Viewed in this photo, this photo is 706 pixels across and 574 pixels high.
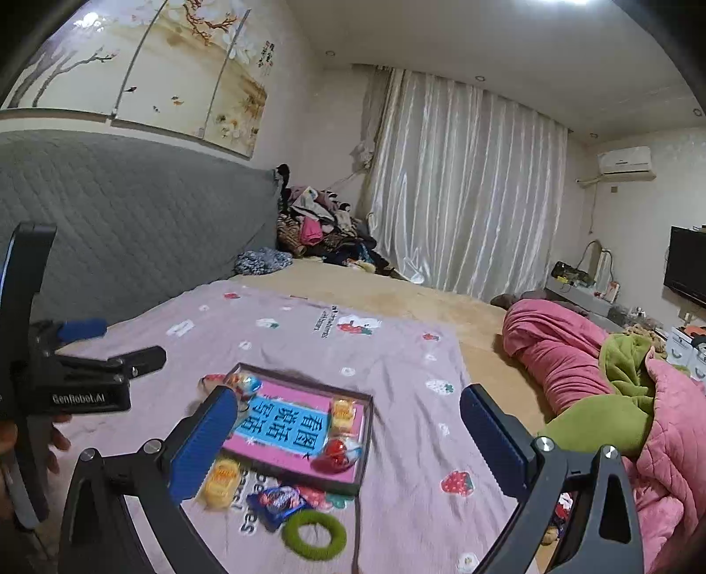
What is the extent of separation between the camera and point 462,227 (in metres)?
2.472

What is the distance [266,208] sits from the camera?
5.248ft

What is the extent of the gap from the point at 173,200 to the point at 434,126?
8.132ft

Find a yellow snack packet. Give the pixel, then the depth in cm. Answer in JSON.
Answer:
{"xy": [343, 413], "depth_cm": 47.8}

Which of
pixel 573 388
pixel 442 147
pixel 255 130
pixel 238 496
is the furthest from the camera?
pixel 442 147

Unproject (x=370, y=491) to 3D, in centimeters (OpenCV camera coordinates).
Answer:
(3.0, 27.7, 34.5)

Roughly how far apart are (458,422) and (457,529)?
269 mm

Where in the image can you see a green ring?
(313,534)

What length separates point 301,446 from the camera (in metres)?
0.419

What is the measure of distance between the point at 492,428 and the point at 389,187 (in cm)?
266.3

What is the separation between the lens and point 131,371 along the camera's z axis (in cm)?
12.7

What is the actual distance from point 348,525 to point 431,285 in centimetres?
241.4

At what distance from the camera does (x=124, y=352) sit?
1.580 feet

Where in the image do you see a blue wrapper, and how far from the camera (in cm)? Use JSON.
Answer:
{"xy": [276, 504], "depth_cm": 28.2}

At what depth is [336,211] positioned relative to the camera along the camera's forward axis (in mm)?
2144

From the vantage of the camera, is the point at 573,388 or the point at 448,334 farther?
the point at 448,334

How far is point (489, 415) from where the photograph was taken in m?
0.083

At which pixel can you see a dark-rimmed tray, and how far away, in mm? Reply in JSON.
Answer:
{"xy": [309, 385], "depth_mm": 553}

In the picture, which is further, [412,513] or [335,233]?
[335,233]

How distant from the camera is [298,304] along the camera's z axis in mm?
979

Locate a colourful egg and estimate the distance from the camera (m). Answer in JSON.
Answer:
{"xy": [247, 383], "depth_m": 0.484}

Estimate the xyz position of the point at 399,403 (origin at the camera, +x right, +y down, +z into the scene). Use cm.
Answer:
(10.8, 20.7, 56.1)
